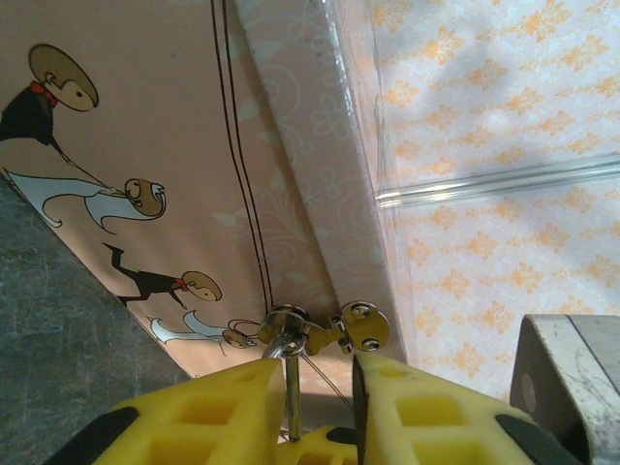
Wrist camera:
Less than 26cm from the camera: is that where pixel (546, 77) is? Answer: No
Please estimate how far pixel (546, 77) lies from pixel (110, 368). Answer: 66.4cm
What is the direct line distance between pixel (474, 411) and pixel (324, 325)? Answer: 4.2cm
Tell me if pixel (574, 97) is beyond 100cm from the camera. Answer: No
